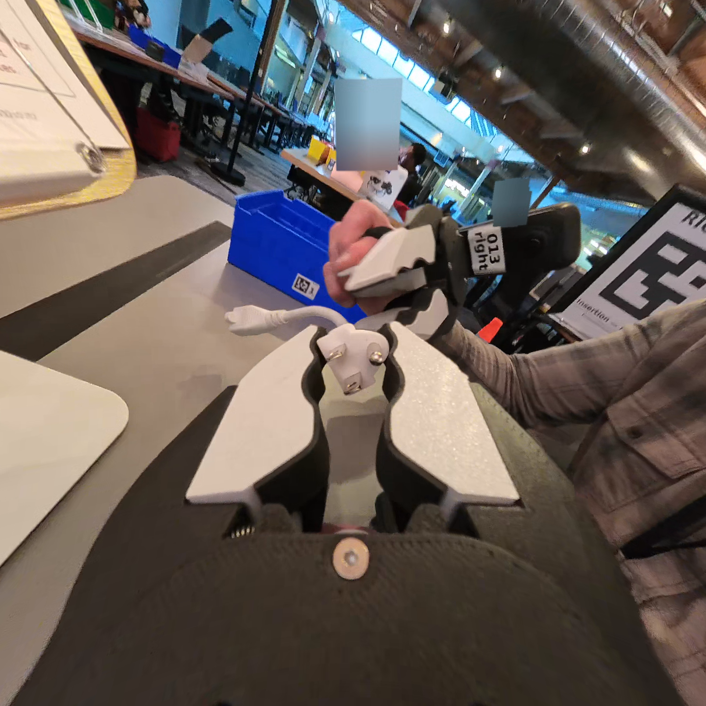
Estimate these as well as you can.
Judging from the image, how far is the spot at (225,151) from the spot at (224,360), in feet? ~16.6 feet
Judging from the image, how far is the spot at (242,478) from the spot at (598,81), in feet? ~16.9 feet
Judging from the image, how far is the spot at (567,76) from the spot at (649,23), in feet? ~2.2 feet
Which is nearest the camera out of the spot at (225,151) and the spot at (649,23)? Going with the spot at (649,23).
i need the depth for the spot at (598,81)
(in feet) Roughly 10.6 feet from the viewpoint.
What is the distance between the camera and the spot at (651,630), in feet? Roughly 0.8 feet from the viewpoint.
Along the viewing direction, how far away is the spot at (567,76), in feet? 10.7 feet.
